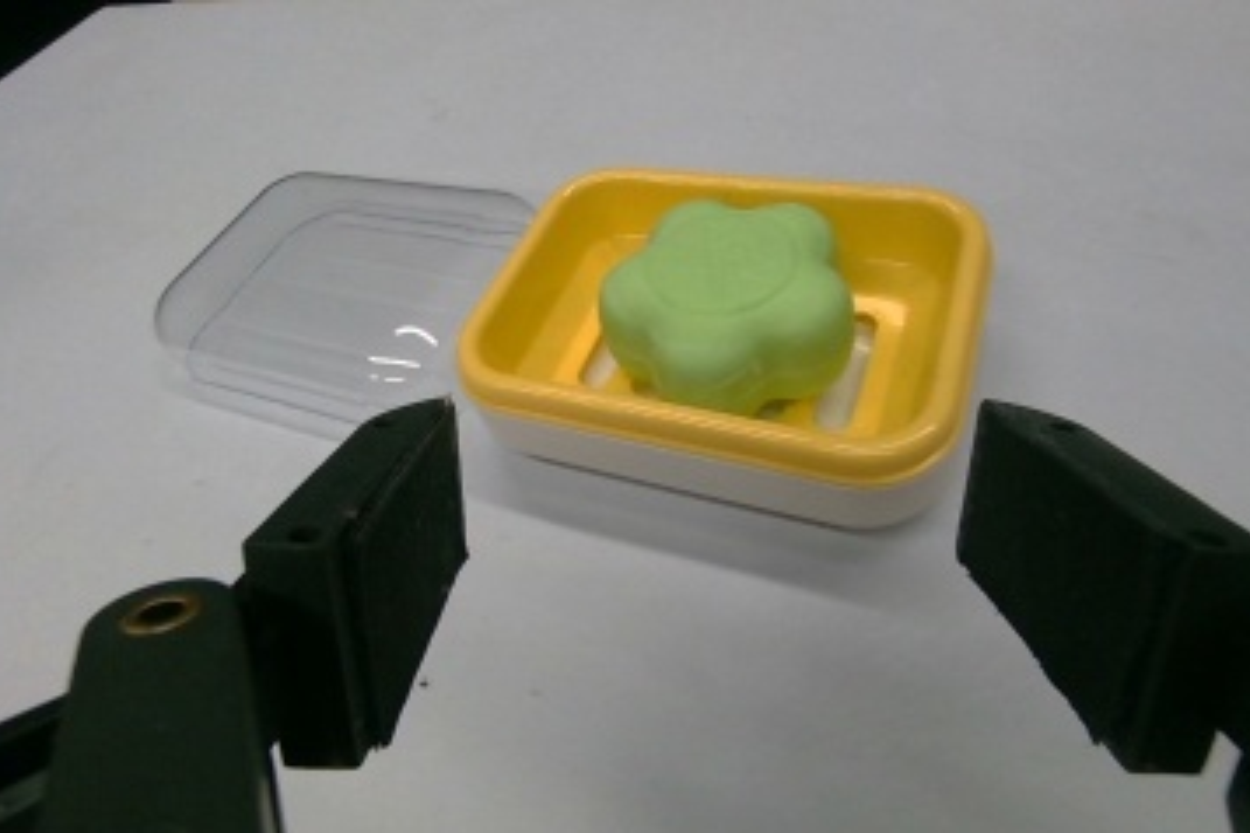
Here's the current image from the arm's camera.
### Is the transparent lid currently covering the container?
No, the transparent lid is lying on the surface beside the container.

### How much distance separates the camera from the soap dish at (551, 386) (inches)? Leave out the unit.
7.5

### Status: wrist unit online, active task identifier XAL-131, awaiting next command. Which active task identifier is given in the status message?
XAL-131

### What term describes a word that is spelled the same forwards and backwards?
Such a word is called a palindrome.

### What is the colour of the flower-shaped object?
The flower-shaped object is light green.

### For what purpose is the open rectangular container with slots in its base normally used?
It is normally used to hold a bar of soap and allow water to drain away from it.

### For my lab report, what is the width of the soap dish at (551, 386) (inches)? Leave out the unit.
5.1

